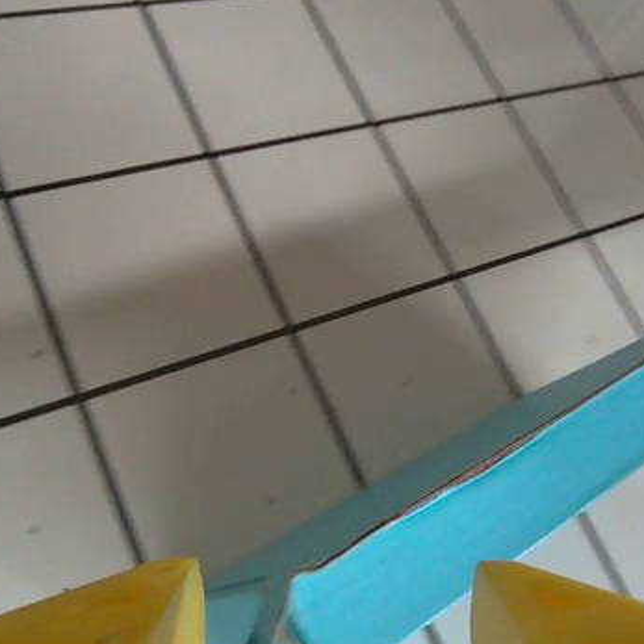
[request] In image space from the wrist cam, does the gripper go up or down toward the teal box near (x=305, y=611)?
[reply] Down, in its own frame.
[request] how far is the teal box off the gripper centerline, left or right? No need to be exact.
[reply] Roughly 6 millimetres to the left.
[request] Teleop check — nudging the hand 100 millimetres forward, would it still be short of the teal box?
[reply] no
